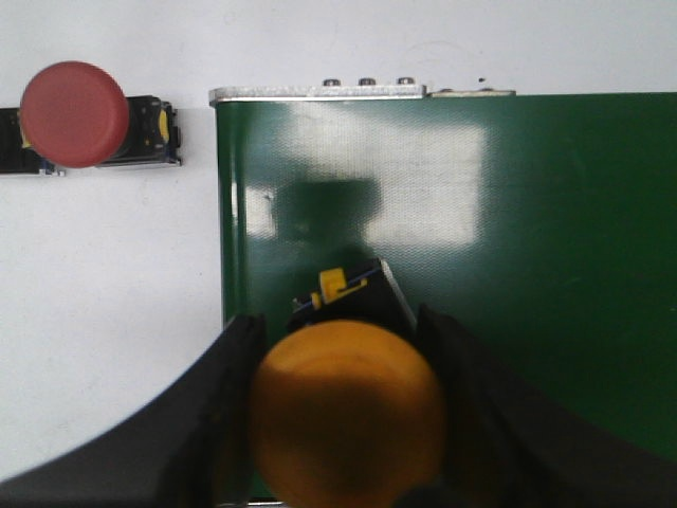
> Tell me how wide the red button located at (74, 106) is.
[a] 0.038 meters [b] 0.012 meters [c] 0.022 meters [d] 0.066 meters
a
